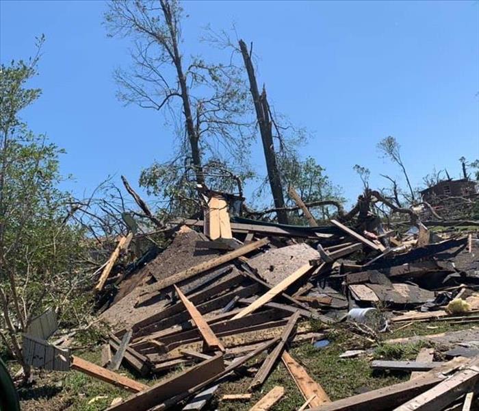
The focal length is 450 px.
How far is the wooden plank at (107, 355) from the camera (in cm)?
599.6
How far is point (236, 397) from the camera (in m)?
4.121
